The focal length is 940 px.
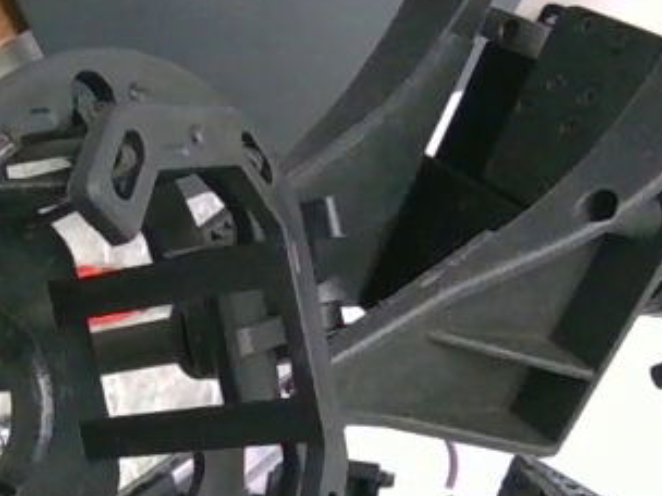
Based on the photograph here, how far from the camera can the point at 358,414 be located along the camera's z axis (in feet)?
0.625

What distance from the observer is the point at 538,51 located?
0.253 metres

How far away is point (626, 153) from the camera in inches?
8.04

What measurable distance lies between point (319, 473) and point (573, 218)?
7.5 centimetres

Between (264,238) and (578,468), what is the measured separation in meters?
0.712

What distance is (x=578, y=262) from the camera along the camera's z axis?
0.679ft

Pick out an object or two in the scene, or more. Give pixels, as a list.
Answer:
- mount (218, 484)

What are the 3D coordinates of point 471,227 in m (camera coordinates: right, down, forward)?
(0.036, -0.005, 0.249)

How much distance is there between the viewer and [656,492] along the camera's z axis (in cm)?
79.4

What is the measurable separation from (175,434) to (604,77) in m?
0.135

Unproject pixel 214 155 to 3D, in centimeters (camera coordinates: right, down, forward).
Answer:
(-1.9, -1.4, 15.0)

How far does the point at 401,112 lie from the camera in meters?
0.247

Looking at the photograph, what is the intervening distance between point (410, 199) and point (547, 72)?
47 mm

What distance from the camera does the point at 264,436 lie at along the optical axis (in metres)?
0.165

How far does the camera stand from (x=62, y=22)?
20.81 inches
